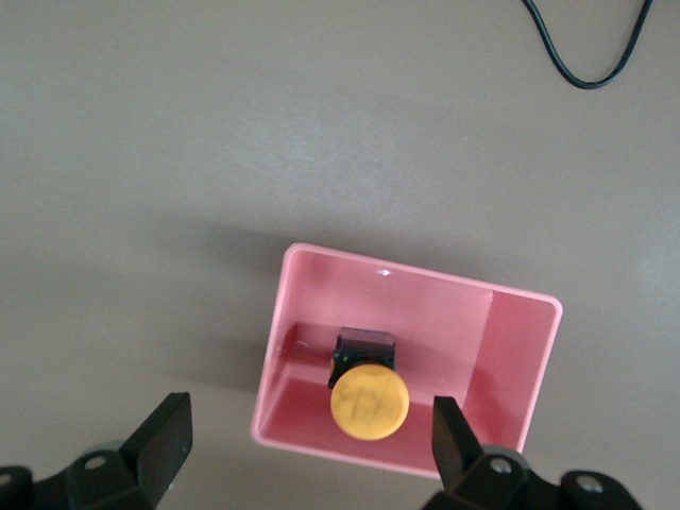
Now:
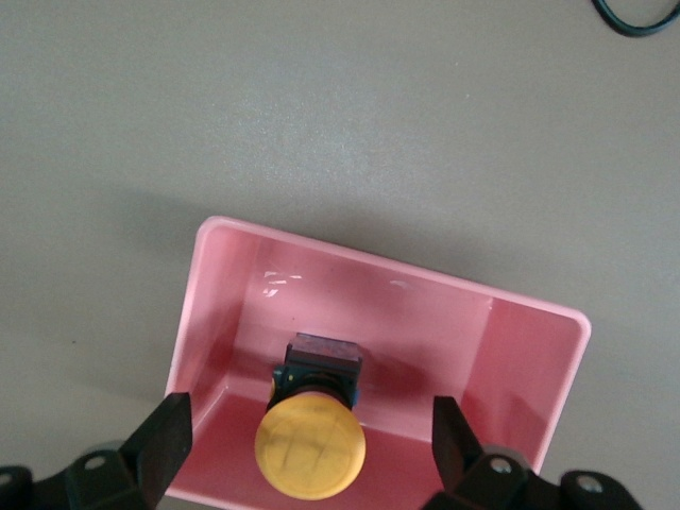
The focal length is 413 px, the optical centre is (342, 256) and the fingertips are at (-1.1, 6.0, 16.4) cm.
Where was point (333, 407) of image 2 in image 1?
[385, 372]
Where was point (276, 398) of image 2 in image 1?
[339, 372]
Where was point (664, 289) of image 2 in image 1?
[625, 279]
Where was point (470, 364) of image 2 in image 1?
[477, 344]
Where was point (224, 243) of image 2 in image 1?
[298, 262]
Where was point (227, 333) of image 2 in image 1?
[291, 330]
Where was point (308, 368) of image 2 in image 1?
[357, 350]
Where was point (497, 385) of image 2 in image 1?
[497, 359]
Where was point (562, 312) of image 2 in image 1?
[542, 298]
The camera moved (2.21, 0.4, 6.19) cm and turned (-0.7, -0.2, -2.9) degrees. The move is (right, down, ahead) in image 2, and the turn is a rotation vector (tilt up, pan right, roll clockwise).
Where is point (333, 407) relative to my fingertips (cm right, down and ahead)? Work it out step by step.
Same point in image 1: (385, 372)
Lens distortion: small
Corrected for the turn = (385, 372) rotated by (0.7, 0.2, 2.9) degrees = (381, 369)
Disparity in x = 381 - 333 = 48 px
Pixels from centre = 381 - 342 = 39 px
Depth = (focal length × move right - pixels from centre × move ahead) / disparity = (413 × 2.21 - 39 × 6.19) / 48 = (912.73 - 241.41) / 48 = 671.32 / 48 = 14.0 cm
Right of the camera = (x - centre x) × depth / focal length = (333 - 342) × 14.0 / 413 = -0.3 cm
Down from the camera = (y - centre y) × depth / focal length = (407 - 256) × 14.0 / 413 = 5.1 cm
From the fingertips = (right, down, depth) - fingertips = (-0.3, 5.1, 14.0) - (-1.1, 6.0, 16.4) = (0.8, -0.9, -2.4) cm
Would the fingertips close on that exact spot? maybe
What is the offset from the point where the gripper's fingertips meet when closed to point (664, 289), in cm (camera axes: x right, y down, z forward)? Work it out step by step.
Same point in image 1: (625, 279)
Lens distortion: small
Corrected for the turn = (625, 279) rotated by (0.7, 0.2, 2.9) degrees = (625, 288)
Disparity in x = 625 - 664 = -39 px
Pixels from centre = 625 - 342 = 283 px
Depth = (focal length × move right - pixels from centre × move ahead) / disparity = (413 × 2.21 - 283 × 6.19) / (-39) = (912.73 - 1751.77) / (-39) = -839.04 / (-39) = 21.5 cm
Right of the camera ≈ 17.0 cm
Down from the camera ≈ 1.7 cm
From the fingertips = (right, down, depth) - fingertips = (17.0, 1.7, 21.5) - (-1.1, 6.0, 16.4) = (18.1, -4.3, 5.1) cm
Would the fingertips close on that exact spot? no
